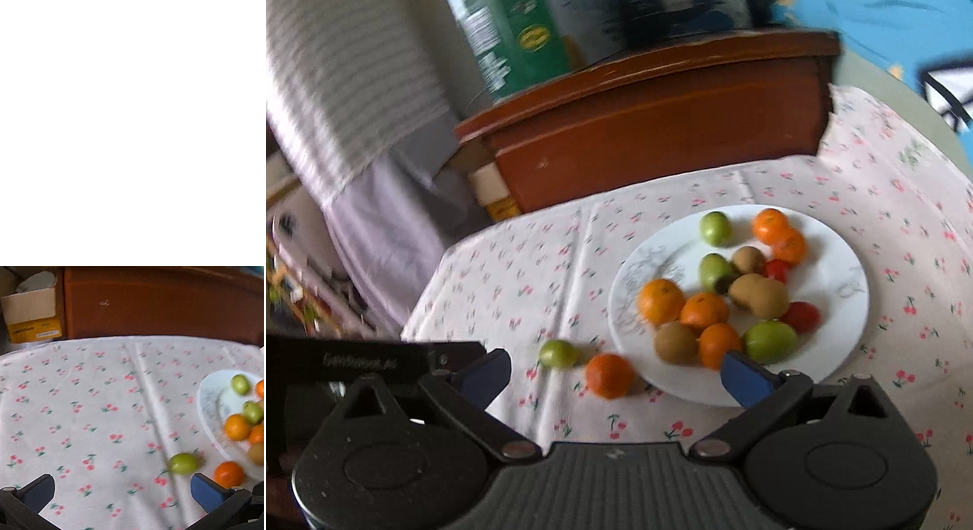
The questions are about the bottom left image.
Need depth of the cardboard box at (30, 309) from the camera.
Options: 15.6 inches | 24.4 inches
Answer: 15.6 inches
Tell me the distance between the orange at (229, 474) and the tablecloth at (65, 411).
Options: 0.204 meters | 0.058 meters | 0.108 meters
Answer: 0.204 meters
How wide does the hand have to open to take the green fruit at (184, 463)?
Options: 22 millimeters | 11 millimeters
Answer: 22 millimeters
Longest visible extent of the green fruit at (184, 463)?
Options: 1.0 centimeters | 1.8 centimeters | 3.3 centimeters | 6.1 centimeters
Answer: 3.3 centimeters
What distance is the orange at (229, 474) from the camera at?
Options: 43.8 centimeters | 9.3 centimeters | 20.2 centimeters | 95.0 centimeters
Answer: 20.2 centimeters
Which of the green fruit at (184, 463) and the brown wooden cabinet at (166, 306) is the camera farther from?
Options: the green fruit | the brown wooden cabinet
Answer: the brown wooden cabinet
